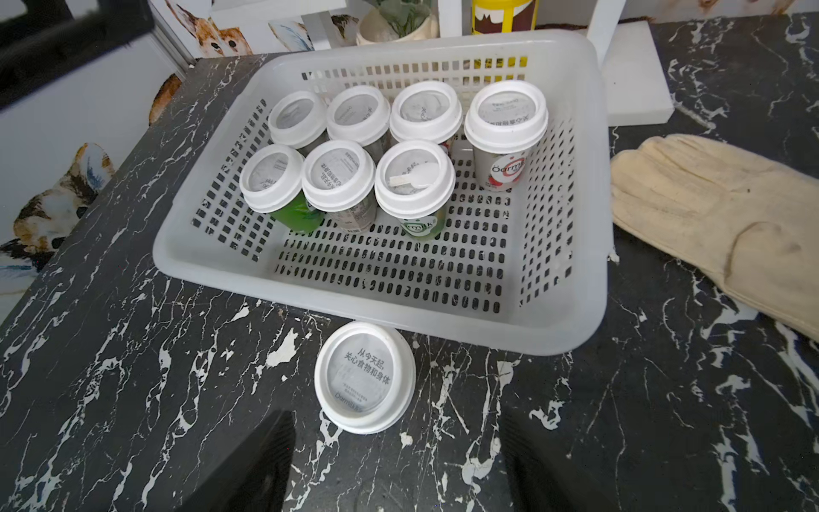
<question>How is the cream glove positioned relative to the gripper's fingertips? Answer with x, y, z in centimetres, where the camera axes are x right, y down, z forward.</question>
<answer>(28.6, -9.5, 16.0)</answer>
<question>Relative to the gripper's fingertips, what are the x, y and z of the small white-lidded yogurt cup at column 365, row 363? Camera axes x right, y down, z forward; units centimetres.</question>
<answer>(-2.3, 2.0, 11.3)</answer>
